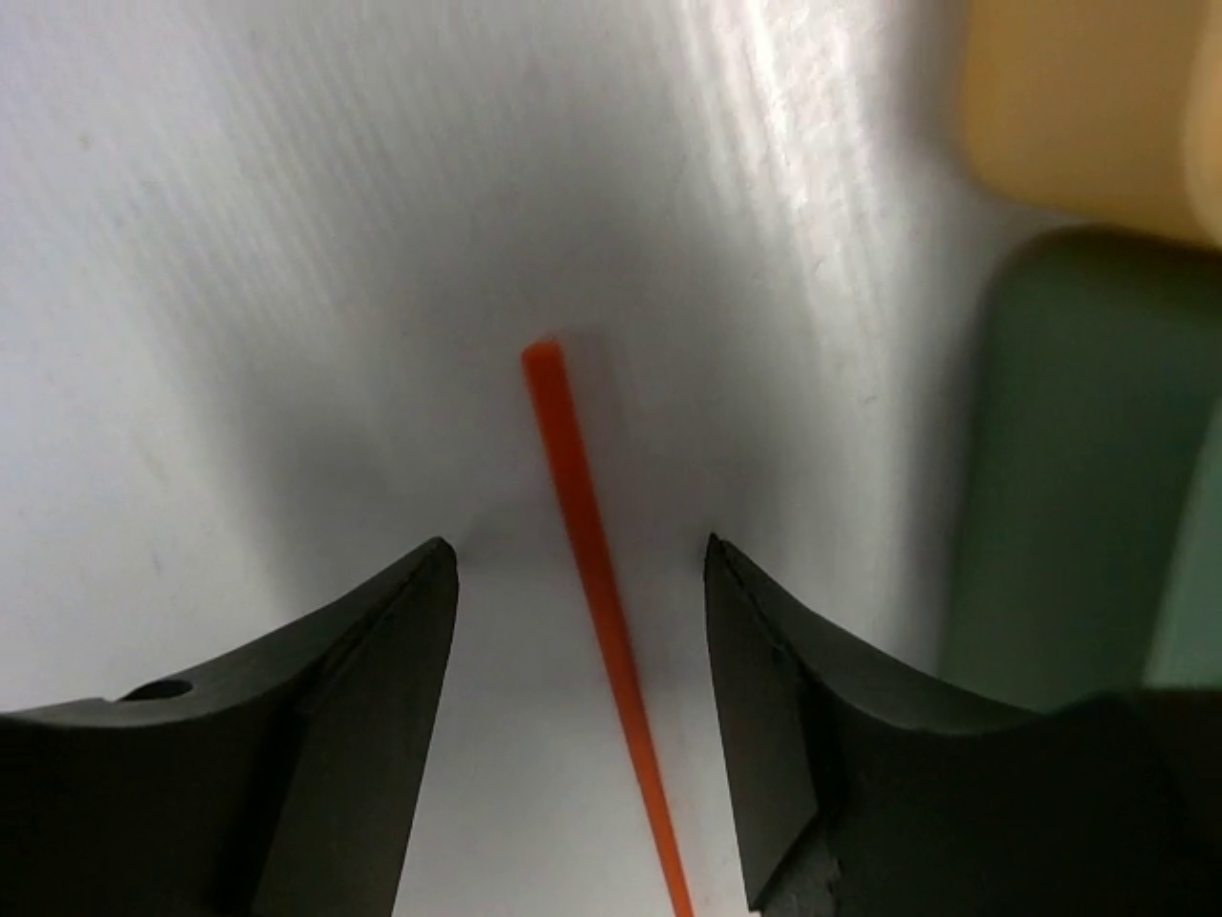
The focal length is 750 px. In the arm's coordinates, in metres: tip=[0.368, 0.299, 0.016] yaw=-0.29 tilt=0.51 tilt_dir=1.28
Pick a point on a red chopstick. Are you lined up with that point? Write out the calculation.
Red chopstick: at (569, 480)
Where the gripper would land: (580, 550)
Offset right in the image ≈ -0.001 m
Offset up in the image ≈ 0.015 m
Image right, in the arm's axes = (cos(yaw), sin(yaw)) = (cos(-0.29), sin(-0.29)) = (0.958, -0.286)
Image up, in the arm's axes = (-sin(yaw), cos(yaw)) = (0.286, 0.958)
Move = offset right · image right + offset up · image up = -0.001 · (0.958, -0.286) + 0.015 · (0.286, 0.958) = (0.003, 0.015) m
New position = tip + move = (0.368, 0.299) + (0.003, 0.015) = (0.371, 0.314) m
Length of the move = √(0.003² + 0.015²) = 0.015 m
Lined up (within 0.02 m)? 0.015 < 0.02, so yes
